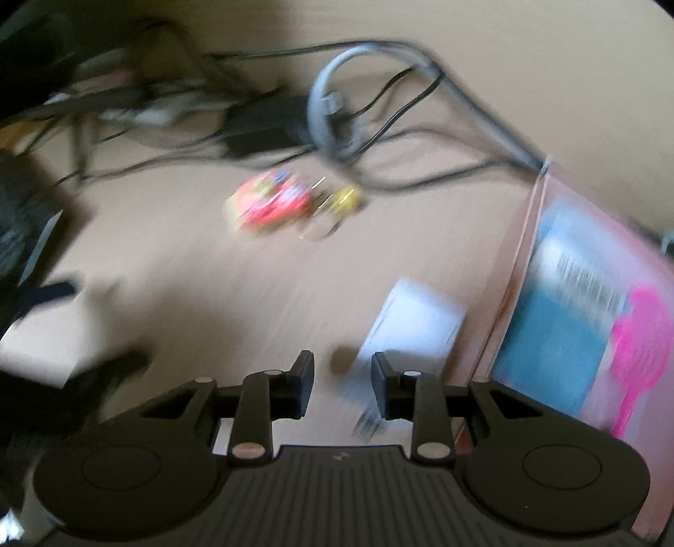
Query: From where this photo was taken, how far away is the spot at (391, 49)?
Result: 7.7 inches
Query: Depth of the pink box at (590, 303) from the viewer? (Use "N/A" if it's out of view.)
Result: 5.4 inches
Query: How far do you reckon the spot at (213, 46) is from the spot at (204, 309)?
Result: 12.0 inches
